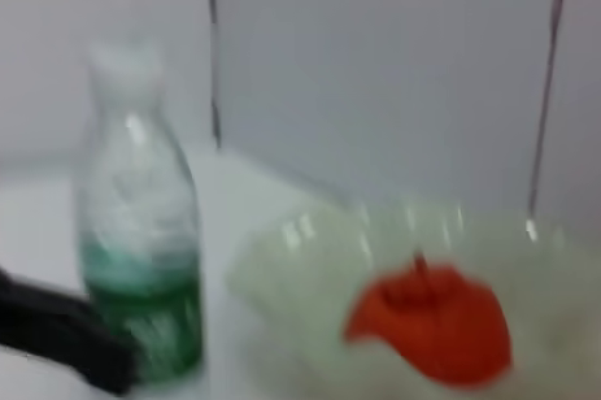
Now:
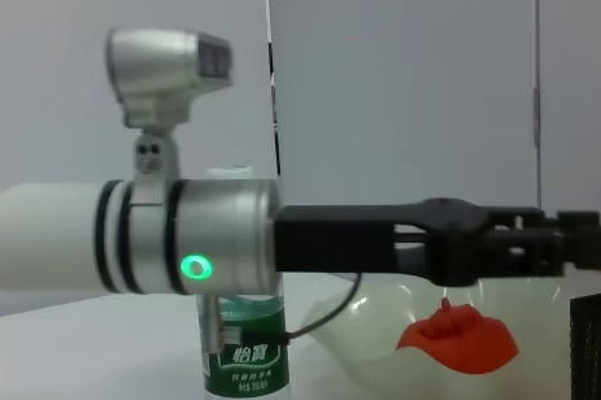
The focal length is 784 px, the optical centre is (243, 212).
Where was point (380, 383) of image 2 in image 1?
[329, 374]
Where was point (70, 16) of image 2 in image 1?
out of view
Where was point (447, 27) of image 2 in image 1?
out of view
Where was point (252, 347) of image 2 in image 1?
[156, 324]
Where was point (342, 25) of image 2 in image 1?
out of view
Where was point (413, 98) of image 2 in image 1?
out of view
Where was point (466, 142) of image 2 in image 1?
[457, 31]
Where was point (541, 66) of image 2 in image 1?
out of view
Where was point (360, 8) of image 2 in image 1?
out of view
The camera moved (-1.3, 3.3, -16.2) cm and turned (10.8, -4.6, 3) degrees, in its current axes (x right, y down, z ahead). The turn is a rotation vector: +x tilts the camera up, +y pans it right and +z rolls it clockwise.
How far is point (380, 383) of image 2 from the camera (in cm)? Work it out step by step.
Match in image 1: (329, 374)
Lens distortion: small
Corrected for the turn = (329, 374) rotated by (-10.8, 4.6, -3) degrees = (414, 533)
Parallax in y = 533 - 383 = 150 px
Pixels from centre = 533 - 212 = 321 px
Depth = (focal length * move down - pixels from centre * move ahead) / parallax = (784 * 3.3 - 321 * (-16.2)) / 150 = (2587.2 - (-5200.2)) / 150 = 7787.4 / 150 = 51.9 cm
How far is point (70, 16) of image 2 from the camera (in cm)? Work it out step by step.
Match in image 1: out of view, so can't triangulate
Depth ~ 86.6 cm
